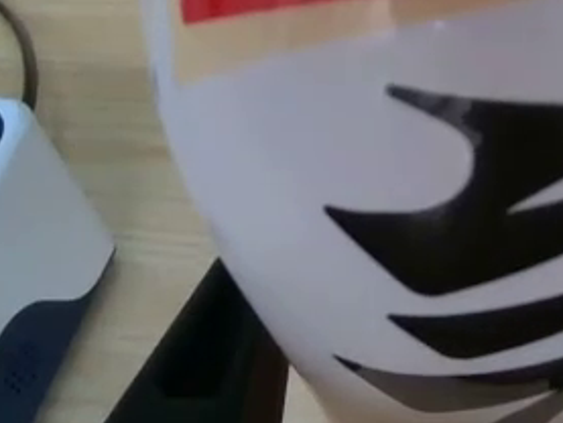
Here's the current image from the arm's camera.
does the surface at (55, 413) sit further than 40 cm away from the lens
No
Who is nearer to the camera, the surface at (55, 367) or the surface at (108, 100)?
The surface at (55, 367)
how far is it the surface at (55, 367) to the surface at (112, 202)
About 8 cm
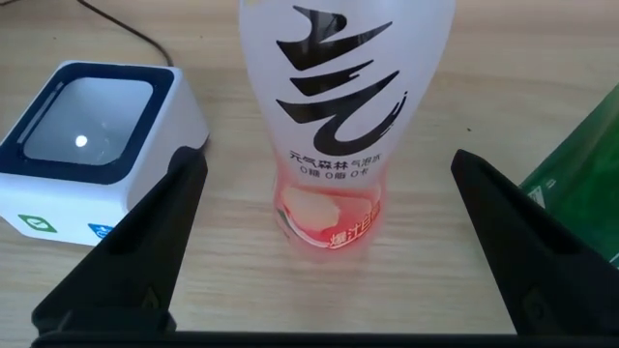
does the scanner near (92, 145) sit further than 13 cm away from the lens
Yes
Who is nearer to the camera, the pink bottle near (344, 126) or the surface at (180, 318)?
The pink bottle near (344, 126)
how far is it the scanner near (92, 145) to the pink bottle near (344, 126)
About 18 cm
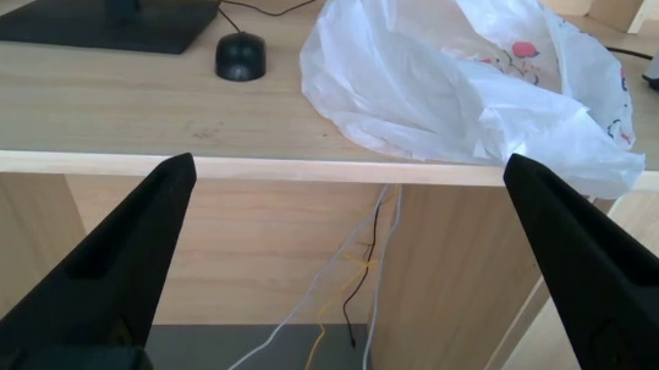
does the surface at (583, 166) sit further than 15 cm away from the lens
Yes
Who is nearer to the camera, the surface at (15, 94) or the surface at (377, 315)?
The surface at (15, 94)
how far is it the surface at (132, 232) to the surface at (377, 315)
About 109 cm
